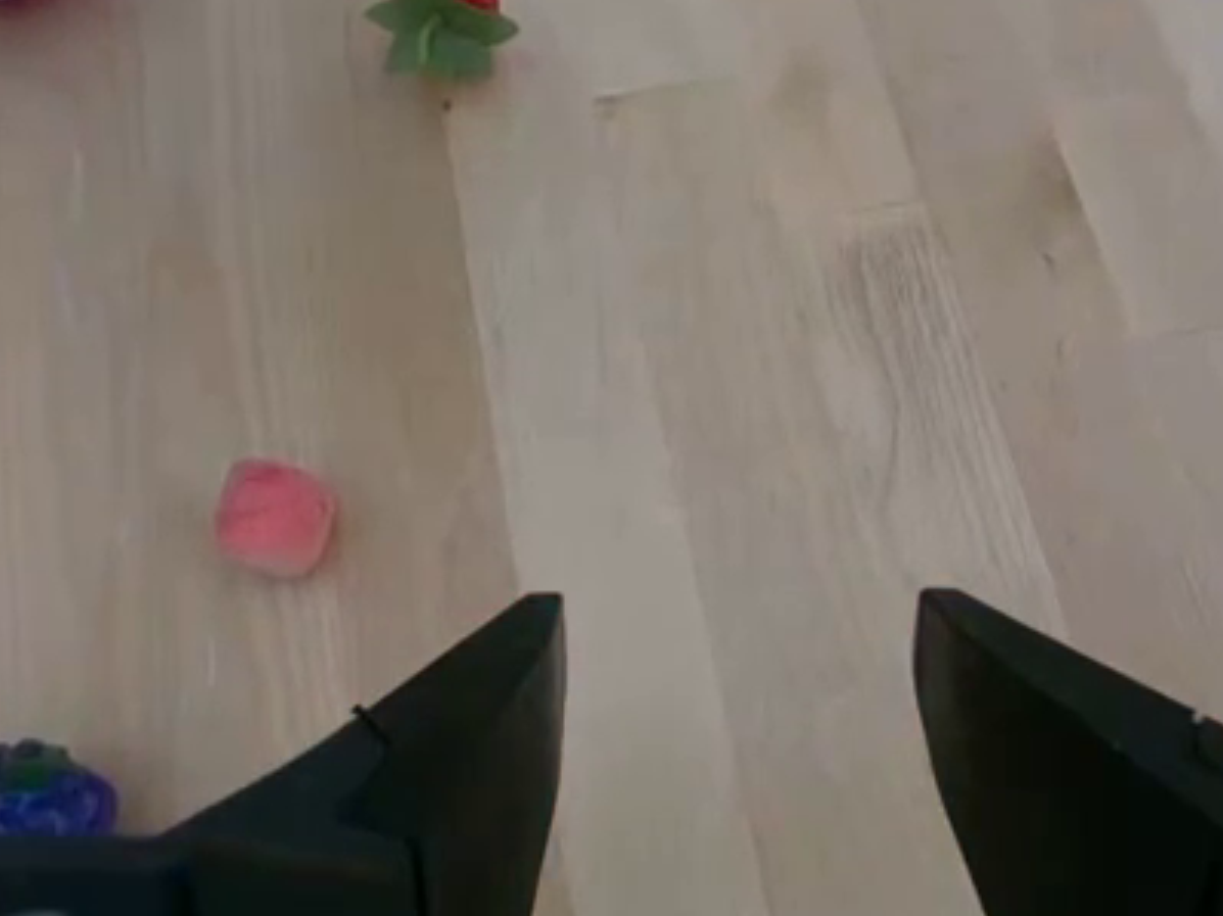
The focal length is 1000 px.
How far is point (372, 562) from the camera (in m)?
0.267
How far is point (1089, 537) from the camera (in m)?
0.270
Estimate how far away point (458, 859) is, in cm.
6.7
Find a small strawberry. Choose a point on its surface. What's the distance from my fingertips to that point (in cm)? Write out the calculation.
Where the fingertips would meet: at (740, 631), depth ≈ 10.9 cm
Small strawberry: at (442, 16), depth ≈ 29.7 cm
Forward = object depth − fingertip depth = 29.7 − 10.9 = 18.8 cm
Right of the fingertips ≈ -7.1 cm
Down from the fingertips ≈ -15.2 cm
Total distance = √(forward² + right² + down²) = √(18.8² + (-7.1)² + (-15.2)²) = 25.2 cm
